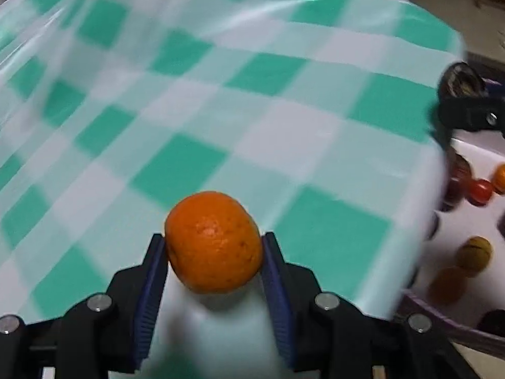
Suppose a sound pulse were emitted from the camera. Which would it hit later, the orange @ (x=211, y=238) or the small red tomato @ (x=481, y=190)?
1: the orange
2: the small red tomato
Answer: 2
To separate the small red tomato @ (x=481, y=190) from the orange @ (x=211, y=238) by inserting the gripper between them, on which side of the small red tomato @ (x=481, y=190) does it enter in the image, right or left?
1: right
2: left
Answer: 2
If the small red tomato @ (x=481, y=190) slid steadily rightward across the picture while the orange @ (x=211, y=238) stayed put, would their side-to-side gap shrink at first?
1: yes
2: no
Answer: 2
